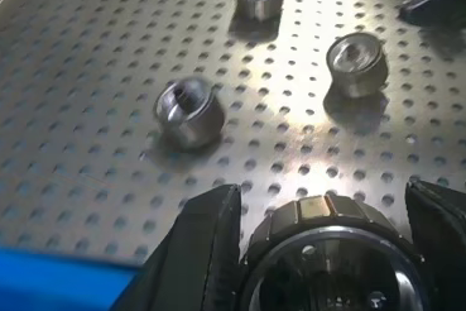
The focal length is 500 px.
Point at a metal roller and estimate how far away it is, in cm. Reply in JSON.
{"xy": [335, 304], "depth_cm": 8.5}
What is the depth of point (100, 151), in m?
0.28
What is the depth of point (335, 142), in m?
0.28
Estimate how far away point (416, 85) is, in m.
0.31
